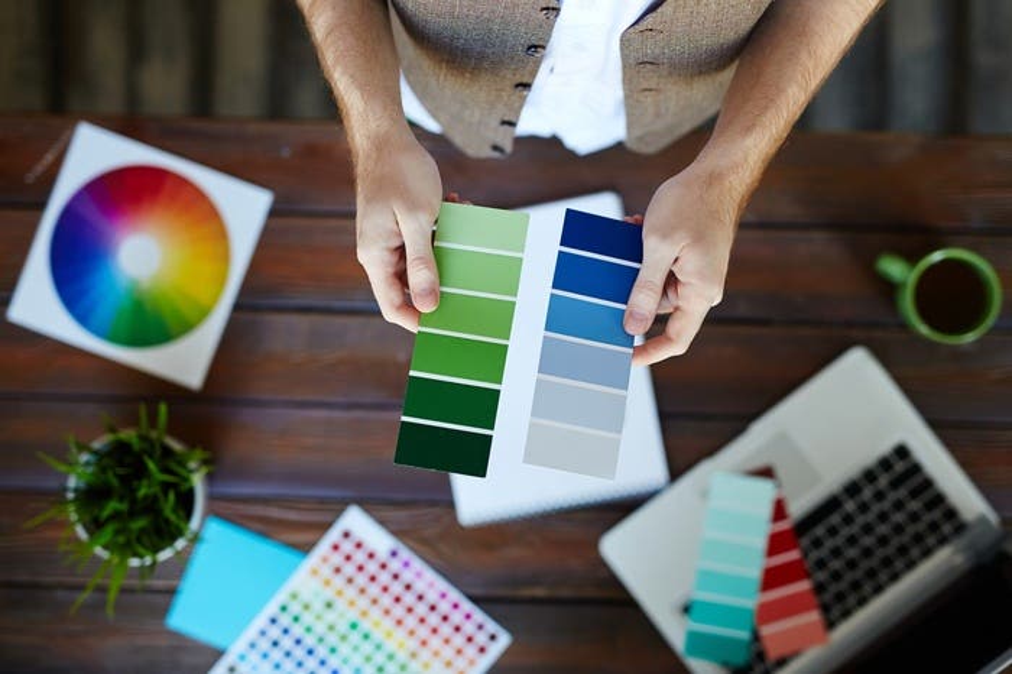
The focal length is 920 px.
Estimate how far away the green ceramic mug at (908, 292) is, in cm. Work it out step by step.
Edge pixels: (878, 274), (998, 274)
Physical size ≈ 16.9 cm
Apparent size = 998 − 878 = 120 px
Depth = focal length × physical size / apparent size = 920 × 16.9 / 120 = 129.6 cm
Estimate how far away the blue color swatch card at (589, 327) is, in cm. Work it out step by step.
Edge pixels: (608, 217), (569, 473)
Physical size ≈ 25.7 cm
Apparent size = √((608 − 569)² + (473 − 217)²) = 259 px
Depth = focal length × physical size / apparent size = 920 × 25.7 / 259 = 91.3 cm
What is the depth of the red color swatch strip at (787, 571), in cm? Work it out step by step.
Edge pixels: (776, 498), (821, 644)
Physical size ≈ 20.8 cm
Apparent size = √((821 − 776)² + (644 − 498)²) = 153 px
Depth = focal length × physical size / apparent size = 920 × 20.8 / 153 = 125.1 cm
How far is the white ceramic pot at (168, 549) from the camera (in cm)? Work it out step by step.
Edge pixels: (64, 493), (207, 493)
Physical size ≈ 19.5 cm
Apparent size = 207 − 64 = 143 px
Depth = focal length × physical size / apparent size = 920 × 19.5 / 143 = 125.5 cm
